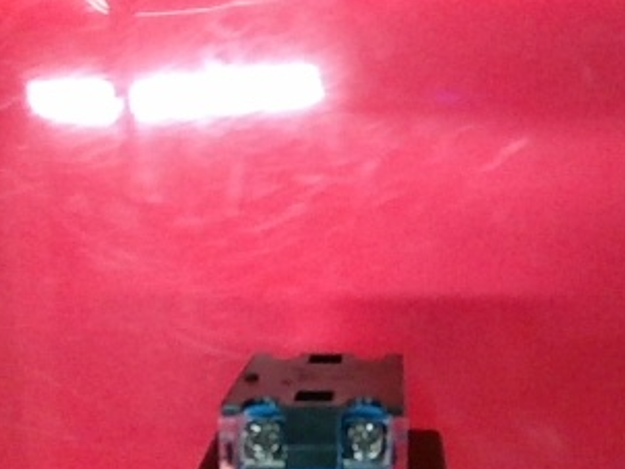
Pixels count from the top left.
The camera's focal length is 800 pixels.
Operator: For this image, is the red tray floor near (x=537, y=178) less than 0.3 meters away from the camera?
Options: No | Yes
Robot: Yes
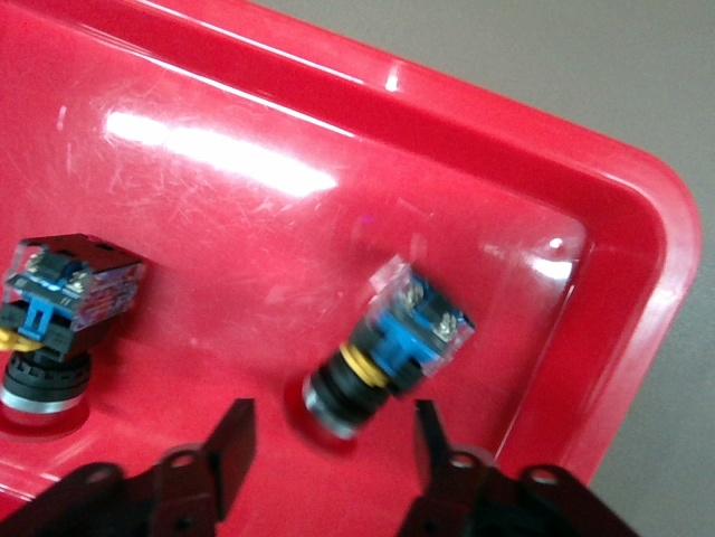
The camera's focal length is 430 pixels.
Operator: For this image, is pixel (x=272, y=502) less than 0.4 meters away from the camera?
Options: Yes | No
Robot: Yes
